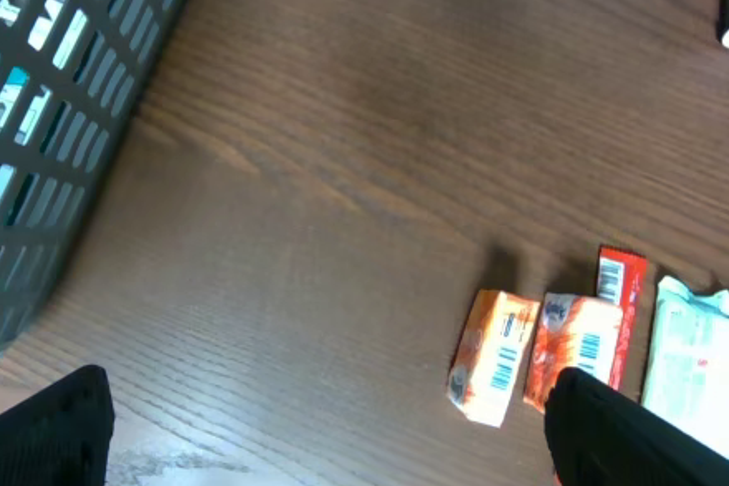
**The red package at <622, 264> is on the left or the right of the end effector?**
It's right for the red package at <622, 264>.

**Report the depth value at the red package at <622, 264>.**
360 mm.

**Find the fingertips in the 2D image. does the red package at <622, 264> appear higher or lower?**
In the 2D image, the red package at <622, 264> appears higher than the fingertips.

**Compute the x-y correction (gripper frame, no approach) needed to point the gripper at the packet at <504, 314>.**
To line the gripper up with the packet at <504, 314> in its own frame, it should move 103 mm right and 119 mm down.

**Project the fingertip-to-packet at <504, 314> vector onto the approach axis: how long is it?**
About 179 mm.

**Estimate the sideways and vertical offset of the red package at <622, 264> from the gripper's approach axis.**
It's 200 mm right and 121 mm down in the gripper's frame.

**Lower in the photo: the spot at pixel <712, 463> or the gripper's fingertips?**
The spot at pixel <712, 463> is lower in the photo.

